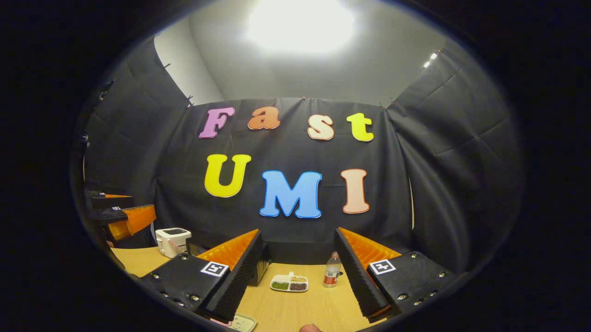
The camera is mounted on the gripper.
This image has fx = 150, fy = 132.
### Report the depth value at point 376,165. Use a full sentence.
In this image, the depth of point 376,165 is roughly 83.4 cm.

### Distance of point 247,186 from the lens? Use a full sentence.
Point 247,186 appears at a camera distance of 76.5 cm.

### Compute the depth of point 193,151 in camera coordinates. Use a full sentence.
Point 193,151 appears at a camera distance of 82.0 cm.

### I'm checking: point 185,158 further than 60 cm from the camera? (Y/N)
Y

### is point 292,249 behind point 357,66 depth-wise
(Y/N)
N

